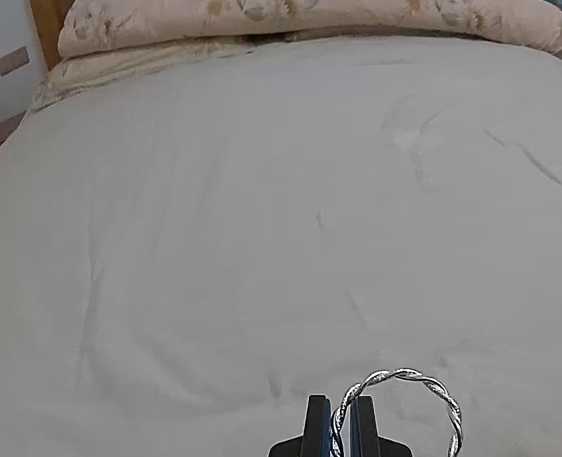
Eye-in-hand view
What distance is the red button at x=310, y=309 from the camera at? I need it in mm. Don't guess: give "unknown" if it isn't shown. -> unknown
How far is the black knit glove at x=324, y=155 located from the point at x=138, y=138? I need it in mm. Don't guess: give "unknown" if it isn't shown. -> unknown
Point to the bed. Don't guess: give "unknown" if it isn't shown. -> x=199, y=221
